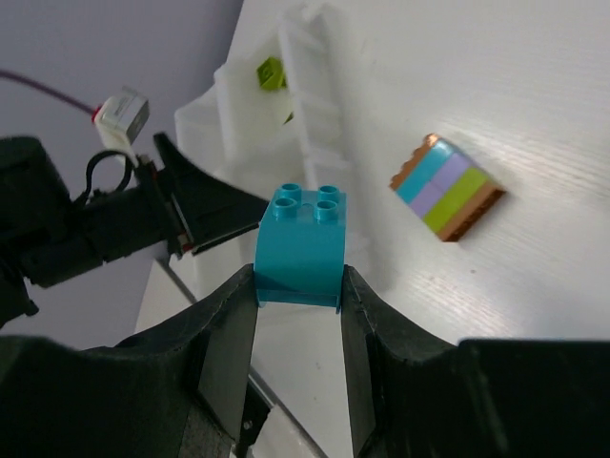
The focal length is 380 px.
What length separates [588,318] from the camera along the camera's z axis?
0.274 metres

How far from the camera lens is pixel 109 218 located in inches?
11.89

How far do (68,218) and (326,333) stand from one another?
29.2cm

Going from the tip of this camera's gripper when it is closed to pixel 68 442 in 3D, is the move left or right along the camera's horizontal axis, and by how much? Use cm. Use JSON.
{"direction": "left", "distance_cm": 2.1}

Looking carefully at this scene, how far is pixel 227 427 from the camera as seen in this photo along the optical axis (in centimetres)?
9.6

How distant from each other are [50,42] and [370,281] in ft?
1.715

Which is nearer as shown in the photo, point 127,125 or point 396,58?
point 127,125

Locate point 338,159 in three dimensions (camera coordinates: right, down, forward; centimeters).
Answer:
(2.9, -7.3, 40.8)

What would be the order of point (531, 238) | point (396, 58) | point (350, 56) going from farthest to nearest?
1. point (350, 56)
2. point (396, 58)
3. point (531, 238)

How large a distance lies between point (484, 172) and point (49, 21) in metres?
0.567

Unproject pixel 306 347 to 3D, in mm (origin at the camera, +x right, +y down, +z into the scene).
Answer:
(-7, 150, 467)

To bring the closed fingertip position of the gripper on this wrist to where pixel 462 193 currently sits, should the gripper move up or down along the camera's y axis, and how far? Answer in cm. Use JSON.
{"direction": "up", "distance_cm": 4.6}

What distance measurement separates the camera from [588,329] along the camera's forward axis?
0.899ft

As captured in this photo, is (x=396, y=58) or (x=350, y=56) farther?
(x=350, y=56)

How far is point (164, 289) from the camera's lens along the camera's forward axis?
71.1 centimetres

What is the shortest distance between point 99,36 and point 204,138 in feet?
0.658

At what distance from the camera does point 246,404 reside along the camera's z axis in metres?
0.520

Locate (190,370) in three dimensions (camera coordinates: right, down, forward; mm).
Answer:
(-22, 26, 68)

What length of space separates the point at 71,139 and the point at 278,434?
0.523 meters

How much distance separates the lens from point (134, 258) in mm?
726

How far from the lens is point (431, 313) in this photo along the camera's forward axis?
1.173 ft

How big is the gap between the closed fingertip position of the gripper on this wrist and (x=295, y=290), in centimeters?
1.6

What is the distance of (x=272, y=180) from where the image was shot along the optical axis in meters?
0.465

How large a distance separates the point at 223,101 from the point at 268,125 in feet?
0.213

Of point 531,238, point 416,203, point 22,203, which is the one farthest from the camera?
point 416,203

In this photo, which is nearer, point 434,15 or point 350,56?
point 434,15

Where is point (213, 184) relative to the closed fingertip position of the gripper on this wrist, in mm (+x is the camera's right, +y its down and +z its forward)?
(-79, -55, 171)
